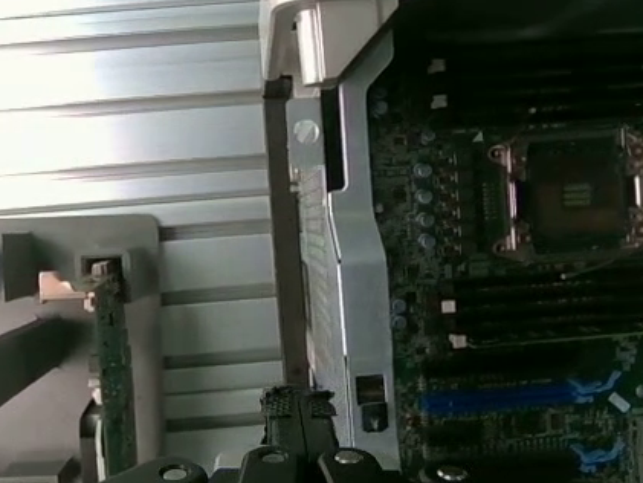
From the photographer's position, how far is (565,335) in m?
0.353

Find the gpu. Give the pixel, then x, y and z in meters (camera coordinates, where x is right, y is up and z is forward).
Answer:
(113,369), at (-0.106, -0.065, 0.299)

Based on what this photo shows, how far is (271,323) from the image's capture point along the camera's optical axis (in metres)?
0.372

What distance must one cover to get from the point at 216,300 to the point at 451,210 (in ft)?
0.495

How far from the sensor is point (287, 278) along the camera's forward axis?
0.355 m

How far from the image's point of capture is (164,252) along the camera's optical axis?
364 millimetres

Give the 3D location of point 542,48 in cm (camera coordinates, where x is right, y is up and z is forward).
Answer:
(12.8, 11.3, 36.1)

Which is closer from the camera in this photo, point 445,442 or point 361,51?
point 361,51

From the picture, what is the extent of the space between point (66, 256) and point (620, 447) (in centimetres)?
34.7

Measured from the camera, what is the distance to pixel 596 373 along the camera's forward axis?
0.374 m

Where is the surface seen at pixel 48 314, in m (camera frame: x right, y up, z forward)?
(-0.167, -0.044, 0.352)

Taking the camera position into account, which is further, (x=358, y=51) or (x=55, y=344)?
(x=55, y=344)

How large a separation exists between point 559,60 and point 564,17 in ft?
0.115

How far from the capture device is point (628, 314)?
0.371 metres

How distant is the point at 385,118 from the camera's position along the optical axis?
355mm

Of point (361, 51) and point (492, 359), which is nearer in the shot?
point (361, 51)

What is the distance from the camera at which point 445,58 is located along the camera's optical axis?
34.8cm

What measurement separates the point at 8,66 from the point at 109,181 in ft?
0.307
